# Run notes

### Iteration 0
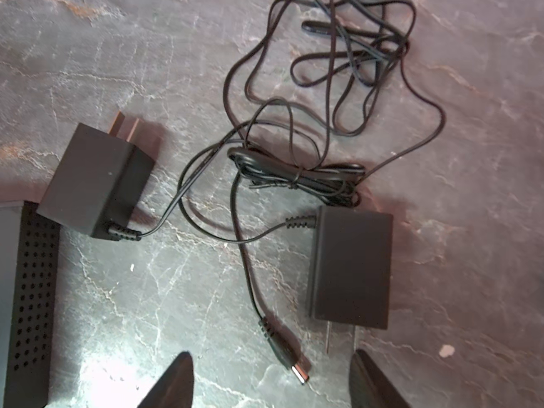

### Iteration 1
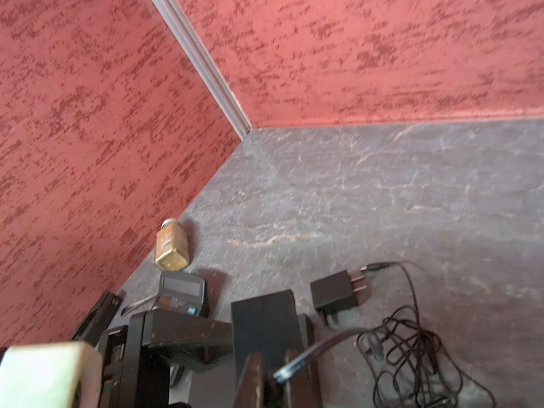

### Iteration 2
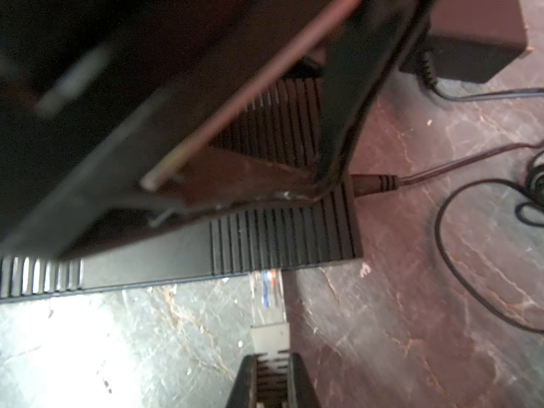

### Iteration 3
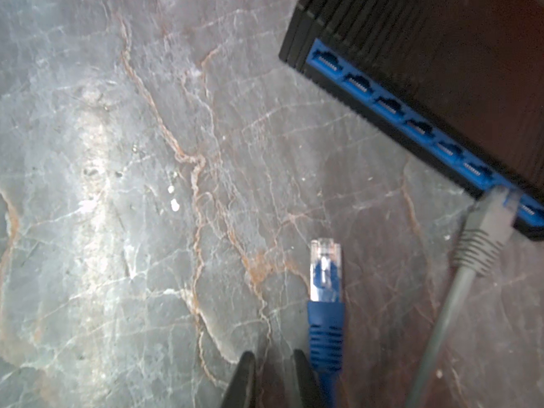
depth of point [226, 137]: 11.5 centimeters
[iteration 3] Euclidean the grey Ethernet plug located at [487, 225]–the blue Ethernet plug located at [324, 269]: 6.5 centimeters
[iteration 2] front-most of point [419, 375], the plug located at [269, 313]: the plug located at [269, 313]
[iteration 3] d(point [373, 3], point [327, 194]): 6.7 centimeters
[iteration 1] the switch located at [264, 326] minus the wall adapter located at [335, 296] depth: -20.9 centimeters
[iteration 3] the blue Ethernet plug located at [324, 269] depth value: 11.4 centimeters
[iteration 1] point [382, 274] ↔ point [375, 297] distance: 2.9 centimeters
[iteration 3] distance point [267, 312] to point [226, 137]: 6.7 centimeters
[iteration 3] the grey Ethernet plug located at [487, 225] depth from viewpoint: 11.2 centimeters
